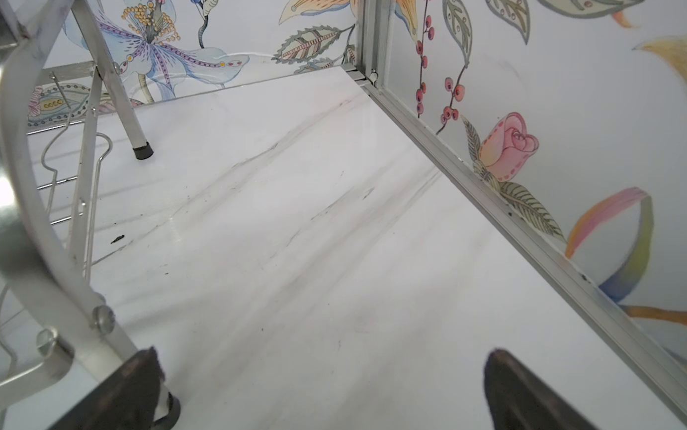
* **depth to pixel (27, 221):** 86 mm
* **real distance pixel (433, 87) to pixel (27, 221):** 392 mm
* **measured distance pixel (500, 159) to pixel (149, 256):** 318 mm
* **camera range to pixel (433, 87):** 394 mm
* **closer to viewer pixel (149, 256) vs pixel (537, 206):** Pixel (149, 256)
